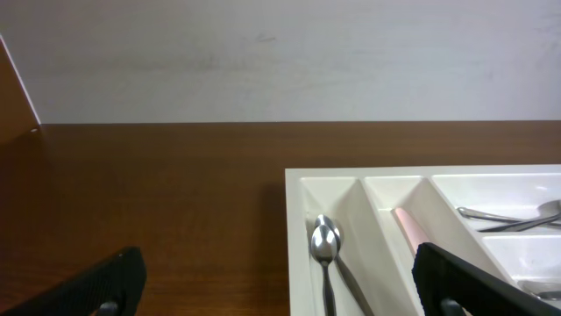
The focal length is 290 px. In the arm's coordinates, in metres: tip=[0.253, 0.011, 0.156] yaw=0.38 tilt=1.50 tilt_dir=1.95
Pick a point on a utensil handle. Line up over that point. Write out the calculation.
Utensil handle: pixel (328, 290)
Going straight down, the gripper lands: below the picture
Offset right in the picture: about 0.043 m
Offset up in the picture: about 0.103 m
Picture right, in the arm's axes = (cos(yaw), sin(yaw)) = (cos(0.38), sin(0.38)) = (0.929, 0.371)
Picture up, in the arm's axes = (-sin(yaw), cos(yaw)) = (-0.371, 0.929)
Move = offset right * picture right + offset up * picture up = 0.043 * (0.929, 0.371) + 0.103 * (-0.371, 0.929) = (0.002, 0.112) m
New position = tip + move = (0.253, 0.011) + (0.002, 0.112) = (0.255, 0.123) m
Length of the move = sqrt(0.002^2 + 0.112^2) = 0.112 m
Lined up before moving (within 0.02 m)? 0.112 >= 0.02, so no
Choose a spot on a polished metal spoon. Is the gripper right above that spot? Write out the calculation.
Polished metal spoon: pixel (322, 220)
Going straight down, the gripper lands: below the picture
Offset right in the picture: about 0.044 m
Offset up in the picture: about 0.170 m
Picture right, in the arm's axes = (cos(yaw), sin(yaw)) = (cos(0.38), sin(0.38)) = (0.929, 0.371)
Picture up, in the arm's axes = (-sin(yaw), cos(yaw)) = (-0.371, 0.929)
Move = offset right * picture right + offset up * picture up = 0.044 * (0.929, 0.371) + 0.170 * (-0.371, 0.929) = (-0.022, 0.174) m
New position = tip + move = (0.253, 0.011) + (-0.022, 0.174) = (0.231, 0.185) m
Length of the move = sqrt((-0.022)^2 + 0.174^2) = 0.175 m
Lined up (within 0.02 m)? 0.175 >= 0.02, so no
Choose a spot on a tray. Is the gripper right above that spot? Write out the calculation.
Tray: pixel (355, 194)
Going straight down, the gripper lands: below the picture
Offset right in the picture: about 0.089 m
Offset up in the picture: about 0.210 m
Picture right, in the arm's axes = (cos(yaw), sin(yaw)) = (cos(0.38), sin(0.38)) = (0.929, 0.371)
Picture up, in the arm's axes = (-sin(yaw), cos(yaw)) = (-0.371, 0.929)
Move = offset right * picture right + offset up * picture up = 0.089 * (0.929, 0.371) + 0.210 * (-0.371, 0.929) = (0.005, 0.228) m
New position = tip + move = (0.253, 0.011) + (0.005, 0.228) = (0.258, 0.239) m
Length of the move = sqrt(0.005^2 + 0.228^2) = 0.228 m
Lined up (within 0.02 m)? 0.228 >= 0.02, so no
